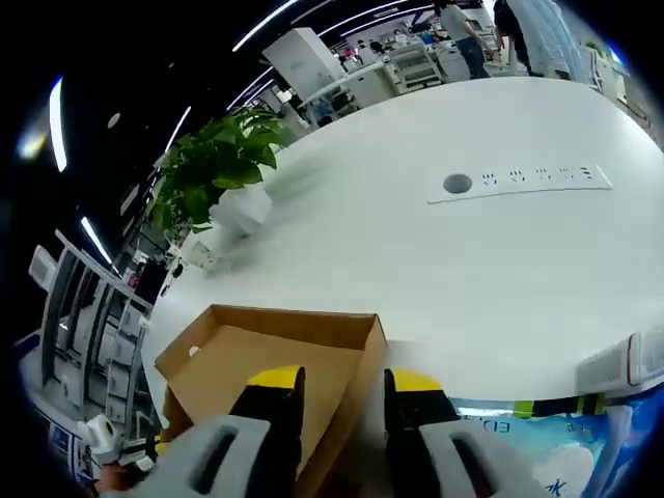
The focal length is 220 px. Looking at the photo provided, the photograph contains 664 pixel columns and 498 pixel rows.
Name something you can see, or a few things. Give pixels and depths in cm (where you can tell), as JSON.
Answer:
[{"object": "white power strip", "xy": [519, 178], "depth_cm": 19.7}, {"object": "box", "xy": [259, 358], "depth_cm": 21.9}, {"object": "blue-and-white wet wipes pack", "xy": [569, 442]}, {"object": "table", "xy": [436, 259], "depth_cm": 21.5}]

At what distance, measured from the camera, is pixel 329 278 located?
11.13 inches

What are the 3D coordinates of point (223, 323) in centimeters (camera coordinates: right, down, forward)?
(-20.4, 9.5, 32.2)

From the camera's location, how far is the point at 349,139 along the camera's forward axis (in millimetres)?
534

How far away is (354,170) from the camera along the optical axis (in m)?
0.410

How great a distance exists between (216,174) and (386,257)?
371 millimetres

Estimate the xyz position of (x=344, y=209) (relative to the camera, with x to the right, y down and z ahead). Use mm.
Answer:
(1, -95, 349)

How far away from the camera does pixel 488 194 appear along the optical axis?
216 mm

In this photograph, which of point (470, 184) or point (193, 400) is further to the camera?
point (470, 184)

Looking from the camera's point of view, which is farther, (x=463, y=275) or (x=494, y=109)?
(x=494, y=109)

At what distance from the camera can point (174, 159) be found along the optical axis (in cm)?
28.3

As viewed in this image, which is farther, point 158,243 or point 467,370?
point 158,243

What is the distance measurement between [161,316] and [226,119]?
2.955 feet

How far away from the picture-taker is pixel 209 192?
1.180 feet

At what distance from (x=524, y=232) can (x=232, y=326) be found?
1.346ft

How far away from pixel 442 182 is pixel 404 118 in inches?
12.48

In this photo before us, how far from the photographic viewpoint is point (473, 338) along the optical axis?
155mm

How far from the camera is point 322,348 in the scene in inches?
8.34
